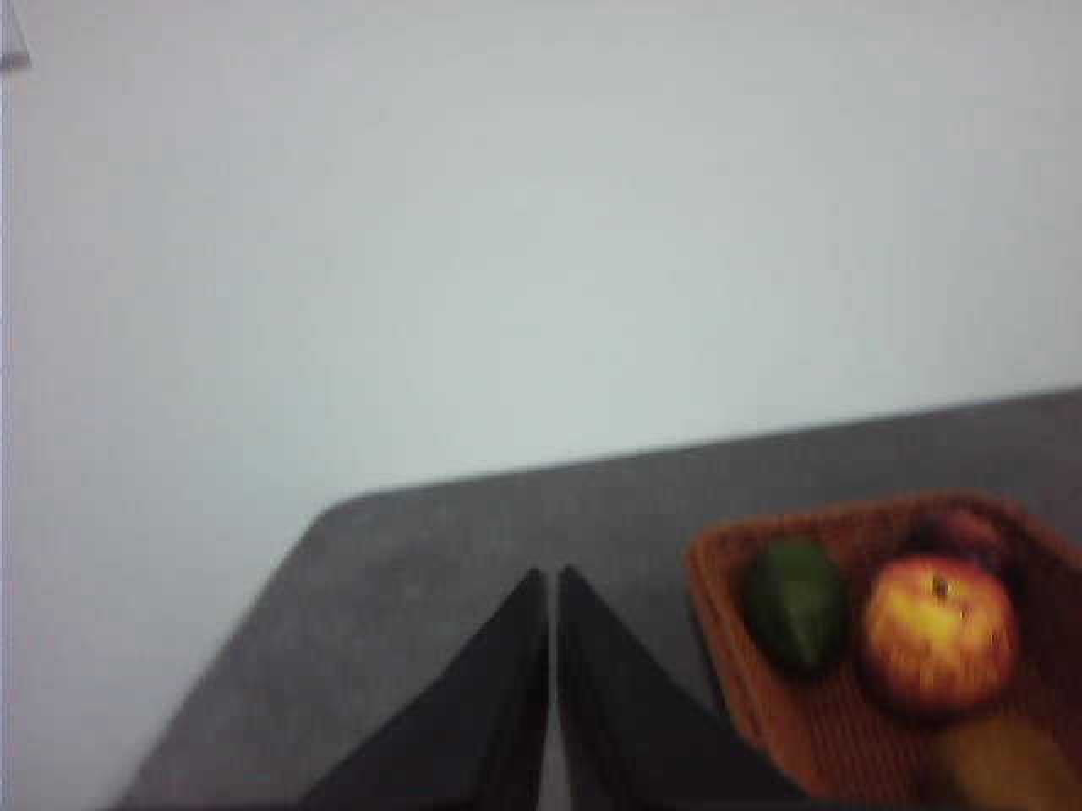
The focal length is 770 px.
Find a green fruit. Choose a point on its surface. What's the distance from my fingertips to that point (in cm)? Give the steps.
Where the fingertips would meet: at (560, 590), depth: about 12.3 cm
Green fruit: at (797, 604), depth: about 40.0 cm
Ahead = object depth - fingertip depth = 40.0 - 12.3 = 27.7 cm
Right of the fingertips: about 12.5 cm
Down from the fingertips: about 7.3 cm
Distance = sqrt(ahead^2 + right^2 + down^2) = sqrt(27.7^2 + 12.5^2 + 7.3^2) = 31.3 cm
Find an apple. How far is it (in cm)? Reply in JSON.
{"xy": [935, 636], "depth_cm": 34.2}
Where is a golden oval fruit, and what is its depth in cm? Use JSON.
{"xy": [1000, 764], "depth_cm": 28.2}
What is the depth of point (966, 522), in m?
0.420
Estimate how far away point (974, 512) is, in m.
0.457
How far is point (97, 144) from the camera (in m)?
0.653
